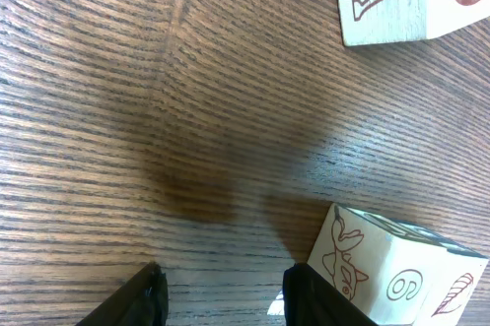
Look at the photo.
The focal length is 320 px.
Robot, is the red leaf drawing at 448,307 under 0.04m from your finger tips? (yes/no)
no
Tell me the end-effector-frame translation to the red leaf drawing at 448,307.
right 0.083m, down 0.027m and forward 0.012m
